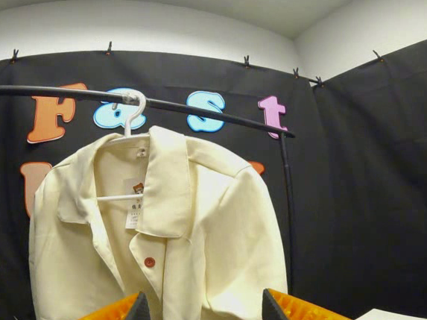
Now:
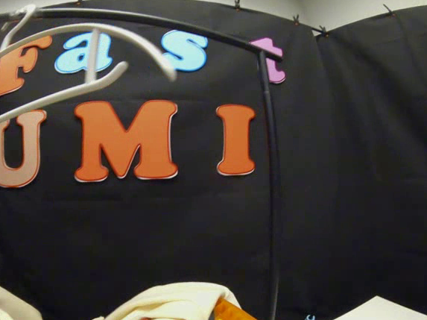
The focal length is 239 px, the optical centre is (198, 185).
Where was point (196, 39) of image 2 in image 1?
[214, 100]
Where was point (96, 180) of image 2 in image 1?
hidden
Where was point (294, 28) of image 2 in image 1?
[294, 82]
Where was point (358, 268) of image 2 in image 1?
[355, 290]
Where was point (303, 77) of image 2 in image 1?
[303, 130]
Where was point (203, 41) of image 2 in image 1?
[221, 101]
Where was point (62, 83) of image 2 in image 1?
[101, 136]
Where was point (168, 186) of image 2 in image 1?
hidden
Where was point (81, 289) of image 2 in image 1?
hidden
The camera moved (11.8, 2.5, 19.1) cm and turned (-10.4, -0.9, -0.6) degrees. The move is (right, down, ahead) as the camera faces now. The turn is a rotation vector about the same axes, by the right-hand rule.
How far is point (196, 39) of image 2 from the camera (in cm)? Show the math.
Same point in image 1: (214, 100)
Lens distortion: too large to triangulate
Depth ≈ 85.7 cm
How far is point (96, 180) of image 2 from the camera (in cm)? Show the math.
Same point in image 1: hidden, so can't triangulate
Depth ≈ 79.8 cm
